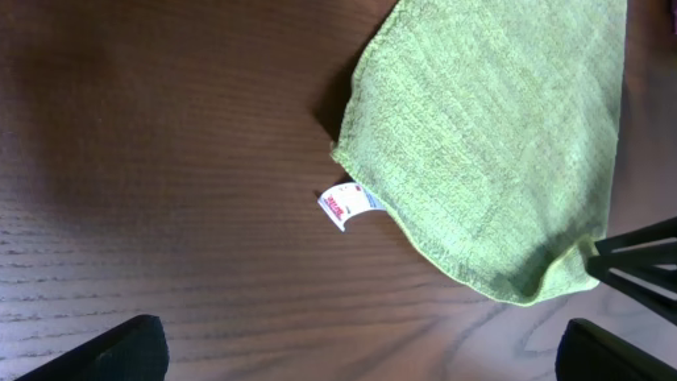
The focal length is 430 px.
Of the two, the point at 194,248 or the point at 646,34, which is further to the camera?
the point at 646,34

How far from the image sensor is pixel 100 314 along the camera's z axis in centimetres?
17.5

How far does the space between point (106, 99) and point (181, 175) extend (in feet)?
0.133

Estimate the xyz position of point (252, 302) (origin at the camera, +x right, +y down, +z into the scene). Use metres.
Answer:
(-0.042, 0.054, 0.210)

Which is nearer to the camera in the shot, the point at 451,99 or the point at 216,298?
the point at 216,298

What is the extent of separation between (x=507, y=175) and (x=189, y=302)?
226 mm

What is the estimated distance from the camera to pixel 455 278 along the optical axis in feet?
0.921

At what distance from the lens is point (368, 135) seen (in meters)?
0.229

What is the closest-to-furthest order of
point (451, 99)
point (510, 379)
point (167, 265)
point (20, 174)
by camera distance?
point (20, 174) < point (167, 265) < point (451, 99) < point (510, 379)

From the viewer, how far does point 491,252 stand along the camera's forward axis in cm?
30.4

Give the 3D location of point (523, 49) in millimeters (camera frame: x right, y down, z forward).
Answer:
(129, -98, 291)

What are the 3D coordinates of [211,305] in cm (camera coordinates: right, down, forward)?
(-5.8, 5.3, 19.9)

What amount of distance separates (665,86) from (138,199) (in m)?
0.510

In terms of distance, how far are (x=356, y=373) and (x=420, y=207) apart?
106 millimetres

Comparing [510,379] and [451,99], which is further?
[510,379]

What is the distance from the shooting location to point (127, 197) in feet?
0.572

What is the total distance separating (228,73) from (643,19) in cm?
40.7

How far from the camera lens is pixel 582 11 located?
31.7cm

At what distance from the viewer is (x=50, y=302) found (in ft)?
0.541

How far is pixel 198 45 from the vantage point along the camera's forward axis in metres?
0.181

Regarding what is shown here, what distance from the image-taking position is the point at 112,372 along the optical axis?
0.078m

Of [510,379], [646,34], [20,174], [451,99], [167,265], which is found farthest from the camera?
[646,34]

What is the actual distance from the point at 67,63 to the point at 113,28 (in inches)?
0.83
